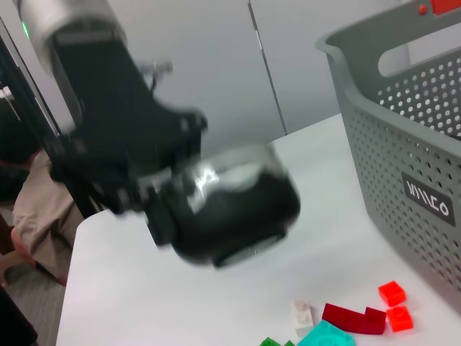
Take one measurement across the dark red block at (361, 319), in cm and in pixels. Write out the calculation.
Actual size ≈ 4.8 cm
Edges: (322, 316), (384, 322)
Apparent size = √((384 − 322)² + (322 − 316)²) = 62 px
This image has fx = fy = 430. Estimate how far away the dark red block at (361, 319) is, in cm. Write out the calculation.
Distance from the camera = focal length × actual size / apparent size = 430 × 4.8 / 62 = 33.3 cm
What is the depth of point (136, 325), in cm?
43.8
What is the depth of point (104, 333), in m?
0.442
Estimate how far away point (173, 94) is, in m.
0.761
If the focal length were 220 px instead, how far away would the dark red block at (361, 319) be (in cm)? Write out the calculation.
Distance from the camera = focal length × actual size / apparent size = 220 × 4.8 / 62 = 17.0 cm
